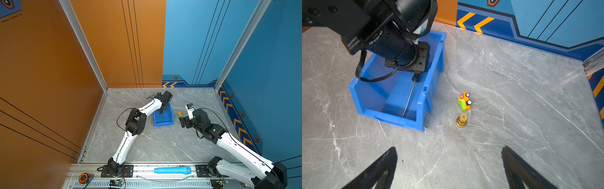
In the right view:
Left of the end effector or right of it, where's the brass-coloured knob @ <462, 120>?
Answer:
Right.
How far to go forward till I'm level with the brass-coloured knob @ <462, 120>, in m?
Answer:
0.138 m.
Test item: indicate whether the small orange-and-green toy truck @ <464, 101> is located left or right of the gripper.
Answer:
Right.
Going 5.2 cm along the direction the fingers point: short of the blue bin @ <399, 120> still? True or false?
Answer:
True.
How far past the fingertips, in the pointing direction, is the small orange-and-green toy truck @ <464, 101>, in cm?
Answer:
19.2 cm.
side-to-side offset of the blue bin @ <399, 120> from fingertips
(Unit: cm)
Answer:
Left: 10.9 cm.
